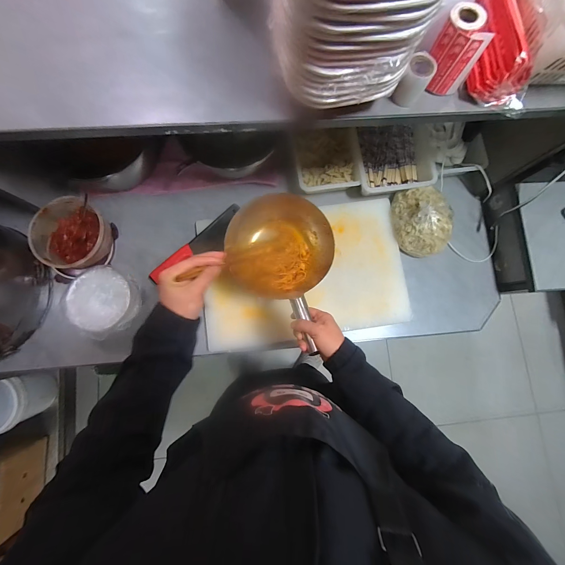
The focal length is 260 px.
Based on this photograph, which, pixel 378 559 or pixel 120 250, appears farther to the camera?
pixel 120 250

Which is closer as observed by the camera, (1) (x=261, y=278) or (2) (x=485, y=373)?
(1) (x=261, y=278)

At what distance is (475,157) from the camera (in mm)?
720

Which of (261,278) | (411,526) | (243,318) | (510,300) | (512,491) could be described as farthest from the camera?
(510,300)

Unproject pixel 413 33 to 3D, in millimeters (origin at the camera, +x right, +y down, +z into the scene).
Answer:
(146, -277, 290)

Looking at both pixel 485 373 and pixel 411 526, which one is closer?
pixel 411 526

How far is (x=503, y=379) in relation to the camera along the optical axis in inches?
59.18

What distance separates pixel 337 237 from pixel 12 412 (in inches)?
50.18

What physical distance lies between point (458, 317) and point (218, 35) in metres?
0.85

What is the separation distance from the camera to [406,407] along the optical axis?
409 mm

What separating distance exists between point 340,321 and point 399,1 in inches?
23.50

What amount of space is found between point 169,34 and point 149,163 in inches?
11.62

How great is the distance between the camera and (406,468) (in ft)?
1.19

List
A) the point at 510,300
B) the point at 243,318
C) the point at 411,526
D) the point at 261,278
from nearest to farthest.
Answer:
the point at 411,526 → the point at 261,278 → the point at 243,318 → the point at 510,300

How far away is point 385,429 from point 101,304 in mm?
679

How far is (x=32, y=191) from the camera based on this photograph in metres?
0.62

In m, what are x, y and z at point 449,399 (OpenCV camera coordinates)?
(0.903, 0.634, 1.406)

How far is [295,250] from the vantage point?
0.58m

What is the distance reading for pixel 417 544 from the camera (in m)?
0.20

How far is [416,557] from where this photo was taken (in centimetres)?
19.3

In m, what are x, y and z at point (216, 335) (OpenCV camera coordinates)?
(-0.170, 0.135, 0.666)

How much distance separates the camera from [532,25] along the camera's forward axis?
38.5 cm

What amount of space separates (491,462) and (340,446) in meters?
1.58
